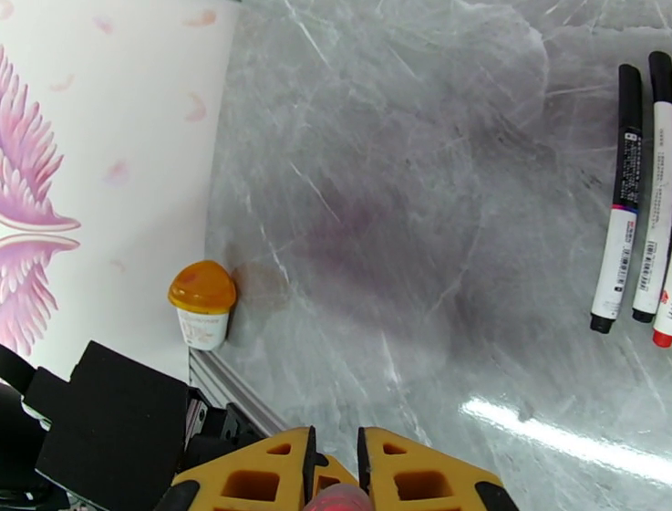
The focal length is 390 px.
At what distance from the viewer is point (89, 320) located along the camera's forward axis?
1.943 feet

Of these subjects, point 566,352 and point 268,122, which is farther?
point 268,122

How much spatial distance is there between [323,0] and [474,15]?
0.23m

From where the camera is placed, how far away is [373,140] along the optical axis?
1.049 feet

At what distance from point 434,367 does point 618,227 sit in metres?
0.16

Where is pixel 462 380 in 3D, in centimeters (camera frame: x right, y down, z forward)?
(8.7, 8.5, 24.5)

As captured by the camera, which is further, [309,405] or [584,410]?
[309,405]

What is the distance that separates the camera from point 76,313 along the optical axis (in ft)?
1.88

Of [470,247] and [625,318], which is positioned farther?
[470,247]

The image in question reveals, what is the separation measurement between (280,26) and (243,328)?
1.386ft

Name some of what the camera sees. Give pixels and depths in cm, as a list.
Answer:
- orange lid (202,304): 48.1 cm
- pinkish pen cap (335,509): 5.9 cm

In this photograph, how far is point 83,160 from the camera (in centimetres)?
54.4

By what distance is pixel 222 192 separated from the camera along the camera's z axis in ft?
1.92

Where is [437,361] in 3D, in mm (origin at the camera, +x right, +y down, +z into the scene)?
(72, 76, 263)

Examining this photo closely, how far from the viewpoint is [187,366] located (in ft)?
2.37

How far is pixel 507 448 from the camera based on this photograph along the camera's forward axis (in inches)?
8.29

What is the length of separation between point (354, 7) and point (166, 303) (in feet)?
1.95

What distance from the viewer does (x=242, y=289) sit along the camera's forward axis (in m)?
0.52
